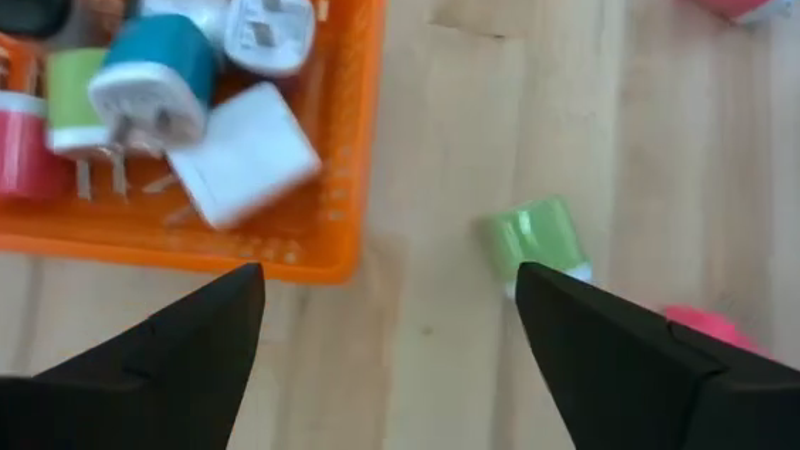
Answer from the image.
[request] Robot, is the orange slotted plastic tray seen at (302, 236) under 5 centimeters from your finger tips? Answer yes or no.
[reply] no
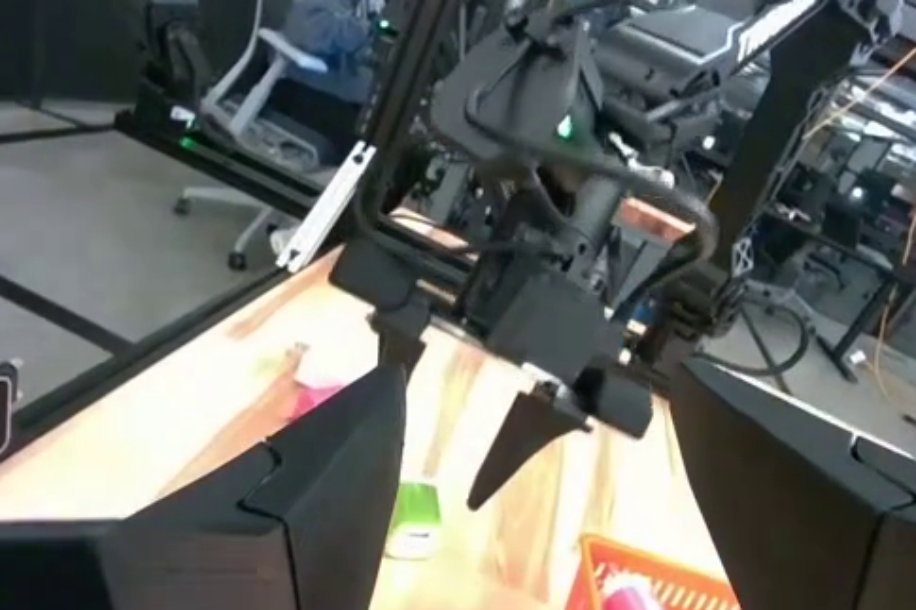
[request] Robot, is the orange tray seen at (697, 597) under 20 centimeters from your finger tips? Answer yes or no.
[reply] no
